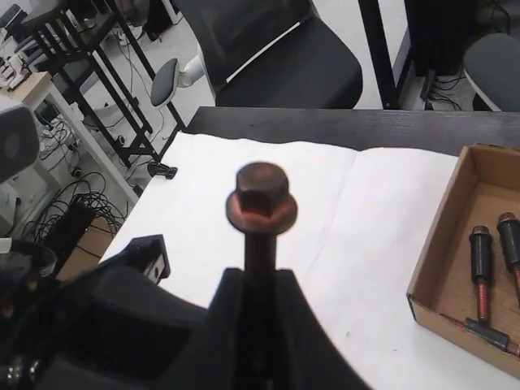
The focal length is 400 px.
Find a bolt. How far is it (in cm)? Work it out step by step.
Pixel: (481, 239)
Edges: (480, 226), (484, 323)
Size in the image = sqrt((484 - 480)^2 + (323 - 226)^2) = 97 px
True size: about 8.6 cm
Depth = focal length * true size / size in the image = 400 * 8.6 / 97 = 35.5 cm
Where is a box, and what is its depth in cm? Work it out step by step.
Pixel: (483, 191)
Edges: (463, 149), (463, 348)
Size in the image = 348 - 149 = 199 px
True size: about 18.4 cm
Depth = focal length * true size / size in the image = 400 * 18.4 / 199 = 37.0 cm
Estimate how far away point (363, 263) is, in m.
0.411
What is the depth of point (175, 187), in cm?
63.9
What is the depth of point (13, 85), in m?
1.258
